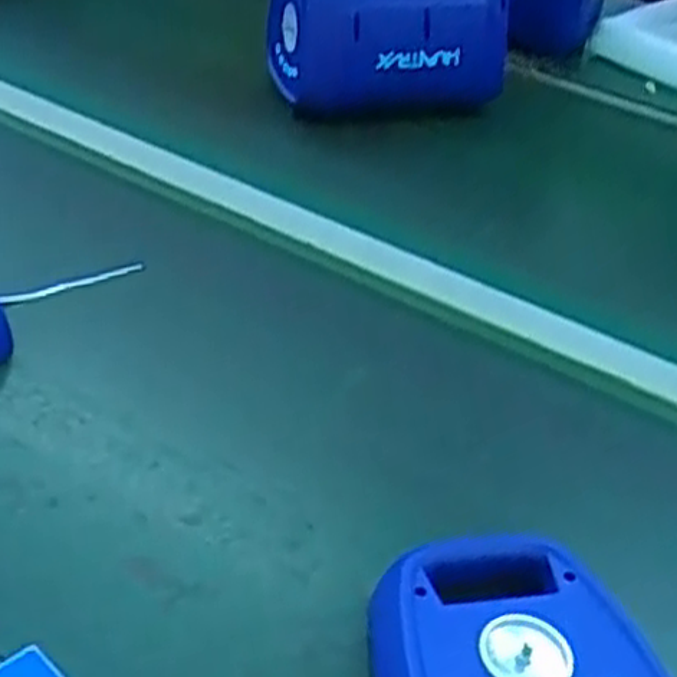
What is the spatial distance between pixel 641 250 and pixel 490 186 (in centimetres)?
17.7

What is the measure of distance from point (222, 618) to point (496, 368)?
28.9cm

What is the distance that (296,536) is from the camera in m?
0.672

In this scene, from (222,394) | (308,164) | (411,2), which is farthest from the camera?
(308,164)

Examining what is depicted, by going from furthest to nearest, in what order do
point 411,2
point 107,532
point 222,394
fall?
point 411,2, point 222,394, point 107,532

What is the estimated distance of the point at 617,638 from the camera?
22.98 inches

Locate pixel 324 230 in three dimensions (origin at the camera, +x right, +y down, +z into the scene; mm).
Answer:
(-12, -90, 884)

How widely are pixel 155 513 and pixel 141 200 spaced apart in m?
0.404

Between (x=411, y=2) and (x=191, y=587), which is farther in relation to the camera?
(x=411, y=2)

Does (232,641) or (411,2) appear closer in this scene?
(232,641)

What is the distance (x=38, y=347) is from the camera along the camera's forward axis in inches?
31.25

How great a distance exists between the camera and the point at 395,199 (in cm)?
113.7

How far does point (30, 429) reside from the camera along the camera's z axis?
0.703 metres

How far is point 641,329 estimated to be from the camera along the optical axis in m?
1.160

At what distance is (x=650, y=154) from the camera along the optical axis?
1.122m

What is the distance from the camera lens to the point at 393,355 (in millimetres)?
790

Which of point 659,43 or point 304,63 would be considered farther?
point 659,43

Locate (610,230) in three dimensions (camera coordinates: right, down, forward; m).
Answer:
(0.293, -0.115, 1.149)

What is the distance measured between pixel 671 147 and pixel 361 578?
2.195ft

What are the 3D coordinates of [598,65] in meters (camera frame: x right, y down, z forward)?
(0.300, -0.315, 1.243)

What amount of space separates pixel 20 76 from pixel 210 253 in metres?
0.449

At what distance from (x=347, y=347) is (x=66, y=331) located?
22.1 cm

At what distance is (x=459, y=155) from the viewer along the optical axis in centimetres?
112.7
